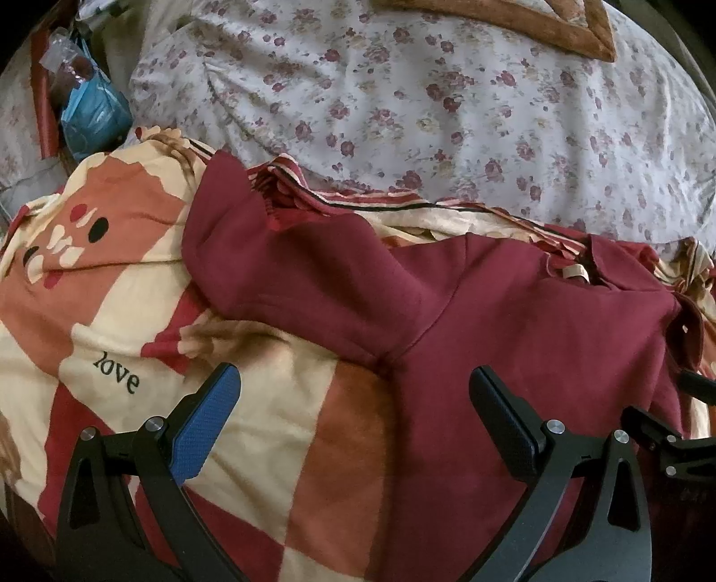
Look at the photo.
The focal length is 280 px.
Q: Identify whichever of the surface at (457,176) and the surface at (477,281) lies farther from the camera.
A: surface at (457,176)
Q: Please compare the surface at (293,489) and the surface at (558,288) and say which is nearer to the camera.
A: surface at (293,489)
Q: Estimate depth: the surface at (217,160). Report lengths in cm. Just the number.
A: 28.2
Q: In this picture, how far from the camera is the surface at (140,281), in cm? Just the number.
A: 22.2
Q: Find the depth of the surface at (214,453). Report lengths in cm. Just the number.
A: 13.1
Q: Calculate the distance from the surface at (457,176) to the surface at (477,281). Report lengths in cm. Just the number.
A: 16.5
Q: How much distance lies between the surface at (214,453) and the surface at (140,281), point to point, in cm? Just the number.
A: 19.7
